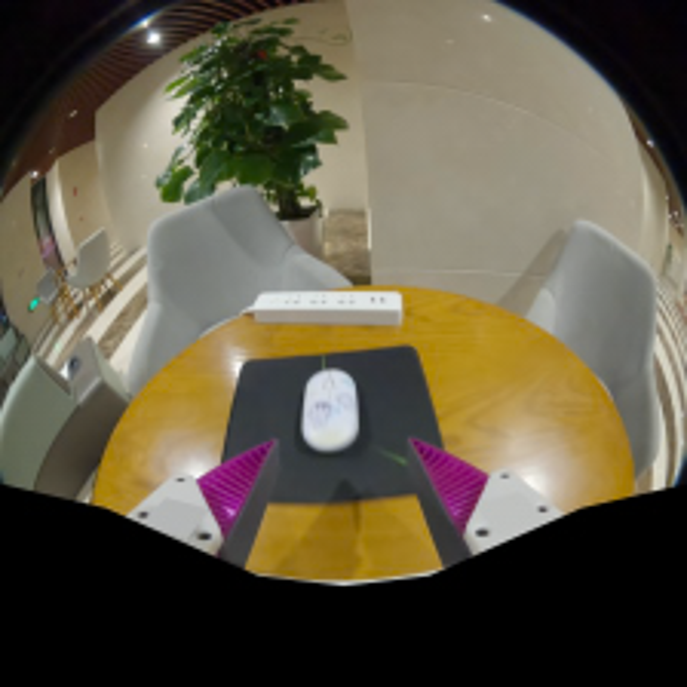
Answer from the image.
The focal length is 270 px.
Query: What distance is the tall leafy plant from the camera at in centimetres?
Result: 95.1 cm
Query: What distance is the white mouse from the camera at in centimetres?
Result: 28.1 cm
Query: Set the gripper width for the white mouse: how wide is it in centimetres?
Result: 5.5 cm
